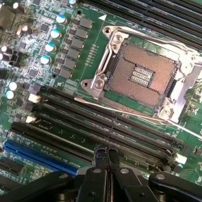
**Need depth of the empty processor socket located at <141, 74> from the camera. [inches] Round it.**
approx. 8 in

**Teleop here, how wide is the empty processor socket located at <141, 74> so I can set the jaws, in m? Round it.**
approx. 0.06 m

